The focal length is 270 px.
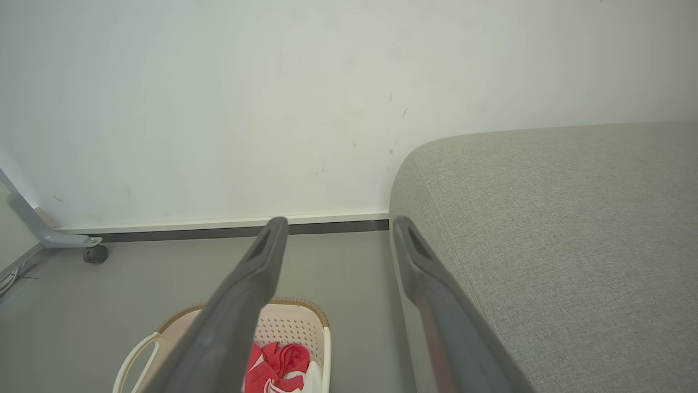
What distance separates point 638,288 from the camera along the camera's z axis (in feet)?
0.638

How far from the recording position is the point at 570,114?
0.587 meters

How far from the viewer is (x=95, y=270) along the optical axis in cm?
77.4

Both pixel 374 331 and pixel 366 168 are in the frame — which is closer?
pixel 374 331

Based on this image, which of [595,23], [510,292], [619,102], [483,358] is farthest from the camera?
[619,102]

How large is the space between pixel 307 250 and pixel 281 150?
0.288 metres

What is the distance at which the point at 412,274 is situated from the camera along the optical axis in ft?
0.279

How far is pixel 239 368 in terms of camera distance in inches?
2.76

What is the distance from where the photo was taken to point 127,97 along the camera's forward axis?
604 mm

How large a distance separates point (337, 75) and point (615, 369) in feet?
2.000

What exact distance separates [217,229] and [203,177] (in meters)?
0.180

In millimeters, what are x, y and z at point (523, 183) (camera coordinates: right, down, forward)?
(215, -44, 321)

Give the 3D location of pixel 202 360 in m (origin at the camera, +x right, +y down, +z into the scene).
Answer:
(-0.033, 0.032, 0.059)

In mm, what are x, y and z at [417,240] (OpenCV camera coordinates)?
(25, 7, 94)

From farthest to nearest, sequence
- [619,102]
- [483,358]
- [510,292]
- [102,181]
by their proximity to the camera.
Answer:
[102,181] → [619,102] → [510,292] → [483,358]

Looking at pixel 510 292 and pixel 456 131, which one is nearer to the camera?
pixel 510 292

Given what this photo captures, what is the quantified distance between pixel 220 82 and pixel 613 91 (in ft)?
2.880

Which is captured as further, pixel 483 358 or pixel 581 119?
pixel 581 119

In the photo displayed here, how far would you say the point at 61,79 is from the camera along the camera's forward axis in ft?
1.903

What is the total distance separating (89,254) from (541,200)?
1.106m

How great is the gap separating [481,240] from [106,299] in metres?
0.914

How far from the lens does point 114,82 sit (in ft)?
1.915

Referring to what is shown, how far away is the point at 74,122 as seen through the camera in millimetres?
639
